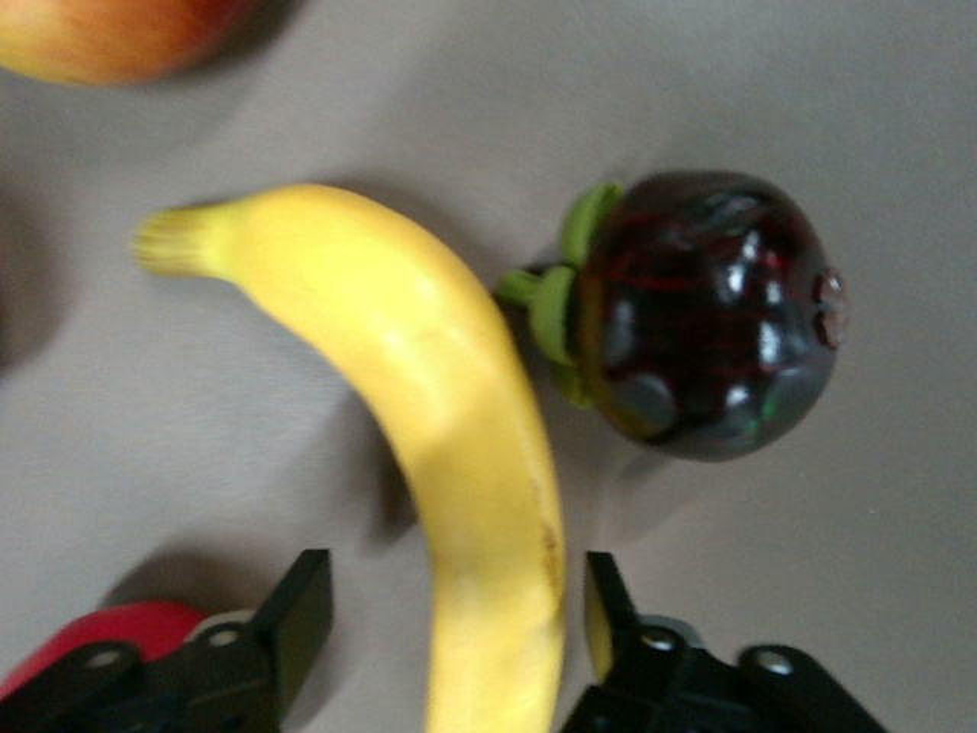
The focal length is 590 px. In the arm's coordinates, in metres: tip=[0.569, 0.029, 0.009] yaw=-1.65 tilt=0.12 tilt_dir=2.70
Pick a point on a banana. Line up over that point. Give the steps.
Banana: pixel (341, 268)
Spot straight below the gripper: (456, 596)
Error right in the picture ~ -0.020 m
Error up in the picture ~ 0.092 m
Picture right, in the arm's axes = (cos(yaw), sin(yaw)) = (cos(-1.65), sin(-1.65)) = (-0.079, -0.997)
Picture up, in the arm's axes = (-sin(yaw), cos(yaw)) = (0.997, -0.079)
Move = error right * picture right + error up * picture up = -0.020 * (-0.079, -0.997) + 0.092 * (0.997, -0.079) = (0.093, 0.013) m
Goal = tip + move = (0.569, 0.029) + (0.093, 0.013) = (0.662, 0.042) m
Distance to move = sqrt(0.093**2 + 0.013**2) = 0.094 m
Lined up before moving (within 0.02 m)? 0.094 >= 0.02, so no
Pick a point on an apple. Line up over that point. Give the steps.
Apple: pixel (66, 41)
Spot straight below the gripper: (456, 596)
Error right in the picture ~ -0.070 m
Error up in the picture ~ 0.136 m
Picture right, in the arm's axes = (cos(yaw), sin(yaw)) = (cos(-1.65), sin(-1.65)) = (-0.079, -0.997)
Picture up, in the arm's axes = (-sin(yaw), cos(yaw)) = (0.997, -0.079)
Move = error right * picture right + error up * picture up = -0.070 * (-0.079, -0.997) + 0.136 * (0.997, -0.079) = (0.141, 0.059) m
Goal = tip + move = (0.569, 0.029) + (0.141, 0.059) = (0.710, 0.088) m
Distance to move = sqrt(0.141**2 + 0.059**2) = 0.153 m
Lined up before moving (within 0.02 m)? 0.153 >= 0.02, so no
